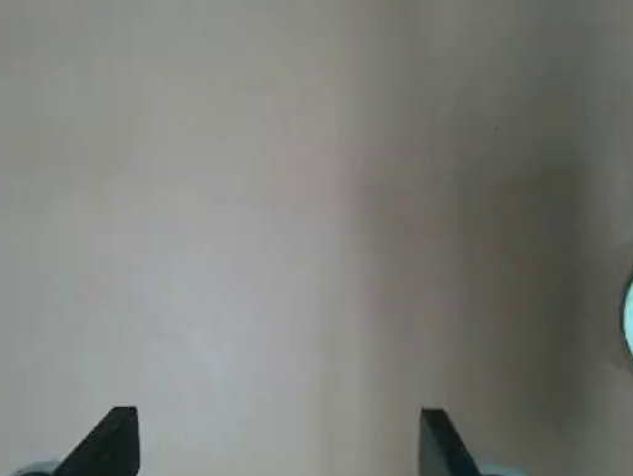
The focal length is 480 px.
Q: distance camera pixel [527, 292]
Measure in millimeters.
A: The depth is 614 millimeters.
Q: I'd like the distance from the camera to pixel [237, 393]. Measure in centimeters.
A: That's 61.4 centimeters.
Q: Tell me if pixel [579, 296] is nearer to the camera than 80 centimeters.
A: yes
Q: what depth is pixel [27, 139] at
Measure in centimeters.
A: Its depth is about 59.4 centimeters.
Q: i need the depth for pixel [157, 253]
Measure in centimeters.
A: 60.4 centimeters.
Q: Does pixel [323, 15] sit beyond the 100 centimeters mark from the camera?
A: no
